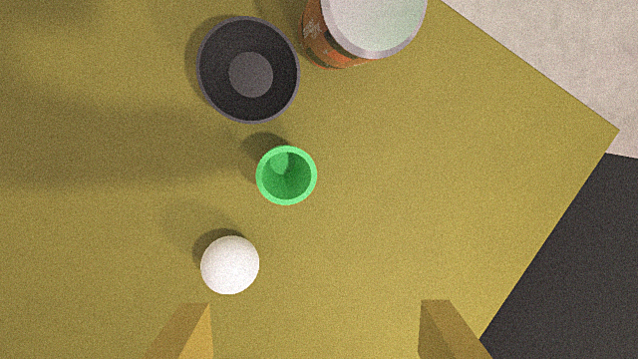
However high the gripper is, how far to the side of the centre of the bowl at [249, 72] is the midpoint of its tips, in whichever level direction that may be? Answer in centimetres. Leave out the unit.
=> 10
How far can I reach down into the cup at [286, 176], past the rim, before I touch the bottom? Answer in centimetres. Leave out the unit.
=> 5
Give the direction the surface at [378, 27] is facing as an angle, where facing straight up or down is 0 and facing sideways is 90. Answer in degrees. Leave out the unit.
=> 0
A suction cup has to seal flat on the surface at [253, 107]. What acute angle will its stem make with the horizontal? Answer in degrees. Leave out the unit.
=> 28
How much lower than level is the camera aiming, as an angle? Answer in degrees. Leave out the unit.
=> 71
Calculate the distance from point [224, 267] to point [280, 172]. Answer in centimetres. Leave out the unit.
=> 11
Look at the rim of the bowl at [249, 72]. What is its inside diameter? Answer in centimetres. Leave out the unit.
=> 8
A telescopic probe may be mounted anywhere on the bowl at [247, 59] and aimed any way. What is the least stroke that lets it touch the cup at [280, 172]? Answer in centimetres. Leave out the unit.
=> 2
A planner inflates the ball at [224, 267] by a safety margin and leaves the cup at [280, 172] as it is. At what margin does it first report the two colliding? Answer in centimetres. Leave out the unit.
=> 6
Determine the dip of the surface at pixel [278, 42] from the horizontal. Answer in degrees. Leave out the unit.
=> 69
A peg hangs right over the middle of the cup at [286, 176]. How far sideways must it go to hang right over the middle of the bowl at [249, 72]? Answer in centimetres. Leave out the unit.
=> 9
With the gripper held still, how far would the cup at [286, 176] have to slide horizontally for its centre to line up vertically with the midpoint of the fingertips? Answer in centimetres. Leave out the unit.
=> 1
